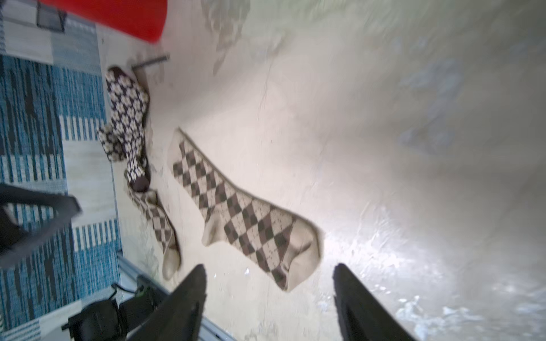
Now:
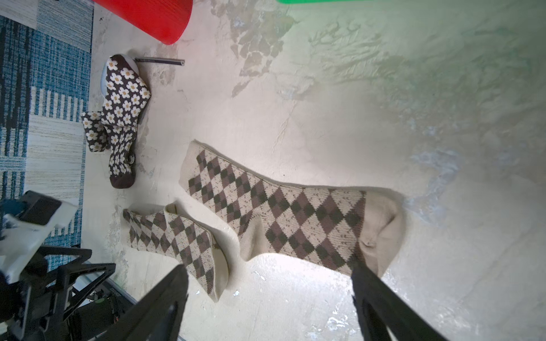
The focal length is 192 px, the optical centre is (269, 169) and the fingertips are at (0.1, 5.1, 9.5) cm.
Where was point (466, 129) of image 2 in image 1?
[466, 25]
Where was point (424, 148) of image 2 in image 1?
[417, 66]
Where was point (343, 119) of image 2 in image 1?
[320, 63]
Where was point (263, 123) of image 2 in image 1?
[244, 93]
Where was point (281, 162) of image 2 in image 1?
[267, 128]
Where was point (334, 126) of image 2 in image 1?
[313, 75]
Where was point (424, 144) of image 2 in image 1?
[415, 61]
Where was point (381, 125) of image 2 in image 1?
[362, 56]
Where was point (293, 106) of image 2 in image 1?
[269, 65]
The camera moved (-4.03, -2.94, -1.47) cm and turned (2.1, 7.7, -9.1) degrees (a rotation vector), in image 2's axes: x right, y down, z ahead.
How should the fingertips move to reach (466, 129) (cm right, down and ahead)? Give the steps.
Same point in image 1: (466, 25)
Lens distortion: small, but non-square pixels can throw off triangulation
Depth: about 15.2 cm
Right of the camera: about 15.7 cm
Down from the camera: about -3.0 cm
From the fingertips = (right, down, depth) - fingertips = (15.7, -3.0, 15.2) - (0.1, 5.1, 9.5) = (15.6, -8.1, 5.7) cm
Between the fingers? no
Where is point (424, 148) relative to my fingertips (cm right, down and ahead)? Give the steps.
Same point in image 1: (417, 66)
Lens distortion: small, but non-square pixels can throw off triangulation
Depth: about 16.5 cm
Right of the camera = (x - centre x) * depth / focal length = (424 - 269) * 16.5 / 192 = 13.3 cm
Down from the camera = (y - centre y) * depth / focal length = (148 - 169) * 16.5 / 192 = -1.8 cm
From the fingertips = (right, down, depth) - fingertips = (13.3, -1.8, 16.5) - (0.1, 5.1, 9.5) = (13.2, -6.9, 7.0) cm
Between the fingers? no
